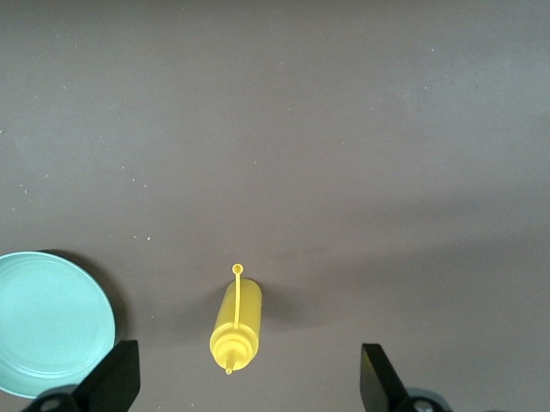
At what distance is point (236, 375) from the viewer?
51.4cm

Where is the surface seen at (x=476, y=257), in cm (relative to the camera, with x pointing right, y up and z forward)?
(26.8, -6.9, 49.7)

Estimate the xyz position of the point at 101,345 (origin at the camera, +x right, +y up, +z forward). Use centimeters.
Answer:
(-23.0, -18.6, 49.8)

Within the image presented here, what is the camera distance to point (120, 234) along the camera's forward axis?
0.487 m

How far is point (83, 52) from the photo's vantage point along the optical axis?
459 mm

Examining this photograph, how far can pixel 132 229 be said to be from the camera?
0.487 m

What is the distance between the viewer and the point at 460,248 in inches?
19.48

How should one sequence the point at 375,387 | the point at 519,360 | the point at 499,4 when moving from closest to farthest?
the point at 375,387
the point at 499,4
the point at 519,360

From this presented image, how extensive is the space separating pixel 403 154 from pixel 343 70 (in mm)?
129

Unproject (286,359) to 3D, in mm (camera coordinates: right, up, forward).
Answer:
(15, -211, 512)

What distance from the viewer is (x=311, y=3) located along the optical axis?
1.494 feet

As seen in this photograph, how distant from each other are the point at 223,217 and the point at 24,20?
1.095ft

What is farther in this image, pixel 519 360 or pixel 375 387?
pixel 519 360

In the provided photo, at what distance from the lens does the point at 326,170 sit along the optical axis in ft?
1.575

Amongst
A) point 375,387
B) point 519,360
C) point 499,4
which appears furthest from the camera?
point 519,360

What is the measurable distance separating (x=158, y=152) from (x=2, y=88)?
0.666 ft

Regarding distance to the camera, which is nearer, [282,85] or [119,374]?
[119,374]

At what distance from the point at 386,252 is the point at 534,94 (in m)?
0.272

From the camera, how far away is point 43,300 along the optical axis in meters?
0.492

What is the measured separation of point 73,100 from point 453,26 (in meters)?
0.476

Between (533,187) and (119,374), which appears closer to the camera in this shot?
(119,374)

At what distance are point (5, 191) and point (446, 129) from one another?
56.5cm

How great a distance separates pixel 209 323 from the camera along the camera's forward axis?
1.655 feet
